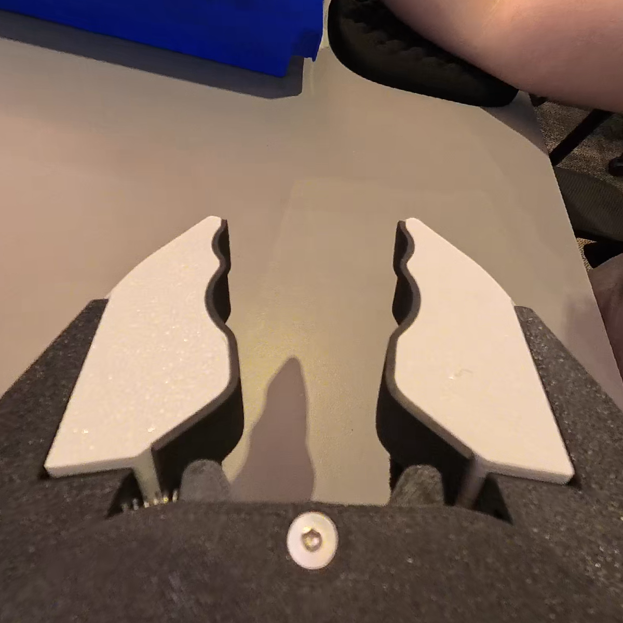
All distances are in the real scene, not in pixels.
### Can you estimate how far the point at (x=617, y=267) is from the point at (x=511, y=394)?
Around 41.0 cm

### Work out how far the point at (x=121, y=382) is from the camera's viewpoint.
Around 7.6 cm

### How far is the point at (x=419, y=216) from the point at (x=121, y=382)?
Around 25.3 cm

### For this image, determine the depth of the point at (x=617, y=267).
Around 38.9 cm

### What depth does the camera see the point at (x=511, y=394) at?
Around 7.5 cm

### If you measured straight from the point at (x=147, y=428) to the point at (x=475, y=505) with a ruler, what would you get?
Around 5.3 cm

